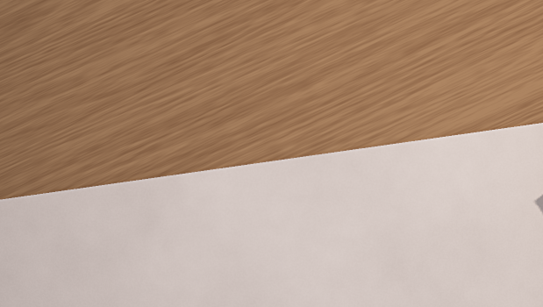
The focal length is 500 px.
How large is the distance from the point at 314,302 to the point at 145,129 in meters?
0.13

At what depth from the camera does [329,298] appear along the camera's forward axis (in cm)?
27.1

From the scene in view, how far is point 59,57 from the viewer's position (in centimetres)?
28.4

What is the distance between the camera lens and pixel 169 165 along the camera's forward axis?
0.915 ft

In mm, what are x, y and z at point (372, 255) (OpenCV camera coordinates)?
(55, 55, 270)

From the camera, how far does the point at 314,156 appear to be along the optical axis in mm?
274

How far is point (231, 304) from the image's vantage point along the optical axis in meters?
0.27

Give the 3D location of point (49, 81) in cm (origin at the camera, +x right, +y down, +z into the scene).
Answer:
(-12.3, -4.0, 28.4)

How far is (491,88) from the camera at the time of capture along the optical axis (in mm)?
272

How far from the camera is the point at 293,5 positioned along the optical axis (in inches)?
10.97

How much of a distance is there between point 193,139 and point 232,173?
29mm

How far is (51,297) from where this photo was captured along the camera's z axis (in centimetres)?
27.8

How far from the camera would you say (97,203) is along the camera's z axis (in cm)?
27.8

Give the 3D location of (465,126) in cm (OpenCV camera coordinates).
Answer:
(10.6, -1.5, 27.2)
